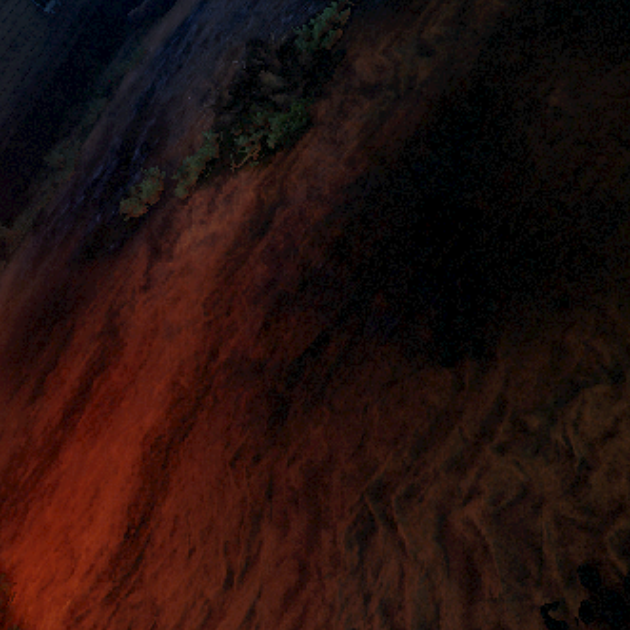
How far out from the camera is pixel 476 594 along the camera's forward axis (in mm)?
2992

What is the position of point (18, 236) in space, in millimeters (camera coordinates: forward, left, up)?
(12981, 6145, 1706)

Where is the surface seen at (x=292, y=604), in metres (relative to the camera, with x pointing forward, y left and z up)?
(3.73, 0.12, -1.63)

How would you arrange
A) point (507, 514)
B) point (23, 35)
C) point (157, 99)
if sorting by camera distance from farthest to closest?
point (23, 35) → point (157, 99) → point (507, 514)

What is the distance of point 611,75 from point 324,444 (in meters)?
3.09

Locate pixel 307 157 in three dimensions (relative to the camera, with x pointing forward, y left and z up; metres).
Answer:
(6.13, 0.07, 1.65)

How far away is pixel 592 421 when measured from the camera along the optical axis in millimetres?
2909

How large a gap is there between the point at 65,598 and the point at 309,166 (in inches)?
170

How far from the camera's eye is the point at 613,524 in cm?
266

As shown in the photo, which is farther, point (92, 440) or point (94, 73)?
point (94, 73)

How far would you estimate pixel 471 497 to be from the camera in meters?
3.23

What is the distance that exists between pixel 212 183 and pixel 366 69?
2.45 metres

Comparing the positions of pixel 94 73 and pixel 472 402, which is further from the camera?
pixel 94 73

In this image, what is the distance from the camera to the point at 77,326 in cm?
829

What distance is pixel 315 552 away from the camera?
12.3ft

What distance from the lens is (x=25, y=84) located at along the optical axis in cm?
1541

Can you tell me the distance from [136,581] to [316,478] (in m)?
1.79

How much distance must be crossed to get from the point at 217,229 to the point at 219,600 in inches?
151

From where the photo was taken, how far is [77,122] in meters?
15.3

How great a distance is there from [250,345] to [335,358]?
3.61ft

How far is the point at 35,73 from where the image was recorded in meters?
15.6

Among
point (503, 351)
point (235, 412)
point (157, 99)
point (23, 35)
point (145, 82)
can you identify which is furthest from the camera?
point (23, 35)

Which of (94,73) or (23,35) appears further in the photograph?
(94,73)
